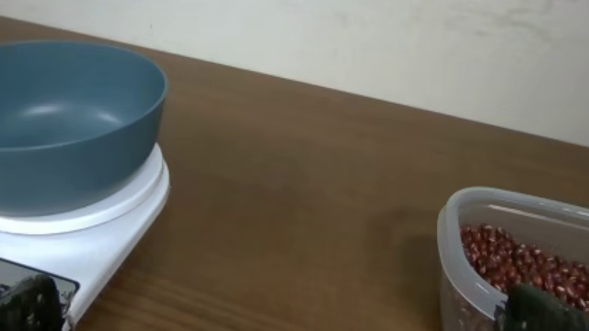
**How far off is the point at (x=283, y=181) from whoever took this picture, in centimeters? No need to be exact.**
43

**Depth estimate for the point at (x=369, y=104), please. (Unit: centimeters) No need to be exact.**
60

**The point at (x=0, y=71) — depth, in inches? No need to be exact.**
14

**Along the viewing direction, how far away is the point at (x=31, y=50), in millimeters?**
357

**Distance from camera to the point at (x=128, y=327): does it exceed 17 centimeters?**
yes

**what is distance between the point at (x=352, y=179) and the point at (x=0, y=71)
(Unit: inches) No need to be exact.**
12

